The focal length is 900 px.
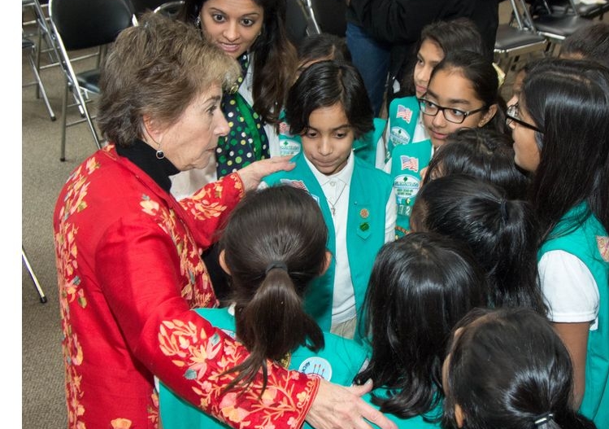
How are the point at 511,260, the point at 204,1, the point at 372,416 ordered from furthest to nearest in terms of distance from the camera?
the point at 204,1 > the point at 511,260 > the point at 372,416

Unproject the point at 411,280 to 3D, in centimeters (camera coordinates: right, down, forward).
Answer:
(16, 10, 136)

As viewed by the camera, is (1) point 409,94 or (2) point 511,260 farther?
(1) point 409,94

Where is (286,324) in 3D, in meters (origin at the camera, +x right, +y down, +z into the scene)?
(-0.03, 0.16, 1.35)

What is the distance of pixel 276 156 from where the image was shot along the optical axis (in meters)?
2.38

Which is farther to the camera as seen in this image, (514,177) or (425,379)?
(514,177)

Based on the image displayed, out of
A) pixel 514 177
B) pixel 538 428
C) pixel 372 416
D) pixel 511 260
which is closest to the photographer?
pixel 538 428

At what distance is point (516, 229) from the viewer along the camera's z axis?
1.62 metres

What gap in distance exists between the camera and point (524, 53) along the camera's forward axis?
478 centimetres

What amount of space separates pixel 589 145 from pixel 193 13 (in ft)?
4.23

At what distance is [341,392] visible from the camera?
4.52ft

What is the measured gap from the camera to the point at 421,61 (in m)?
2.76

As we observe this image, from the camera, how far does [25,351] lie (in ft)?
10.8

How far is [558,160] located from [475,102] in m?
0.73

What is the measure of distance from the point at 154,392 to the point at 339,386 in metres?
0.34

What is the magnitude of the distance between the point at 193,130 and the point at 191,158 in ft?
0.17

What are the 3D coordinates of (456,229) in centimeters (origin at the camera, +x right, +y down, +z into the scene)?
(28, 3, 164)

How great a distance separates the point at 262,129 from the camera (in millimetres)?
2523

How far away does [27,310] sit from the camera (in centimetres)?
356

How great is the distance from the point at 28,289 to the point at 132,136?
2.29 metres

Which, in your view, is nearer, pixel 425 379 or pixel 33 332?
pixel 425 379

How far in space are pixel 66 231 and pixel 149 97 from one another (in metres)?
0.27

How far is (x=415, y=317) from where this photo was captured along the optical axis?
1358 millimetres
